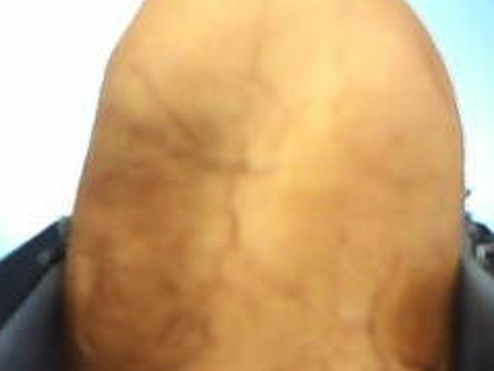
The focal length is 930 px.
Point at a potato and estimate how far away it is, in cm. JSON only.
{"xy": [260, 266], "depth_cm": 10.1}
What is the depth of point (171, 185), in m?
0.11
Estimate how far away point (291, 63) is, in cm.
11.0
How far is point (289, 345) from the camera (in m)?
0.10
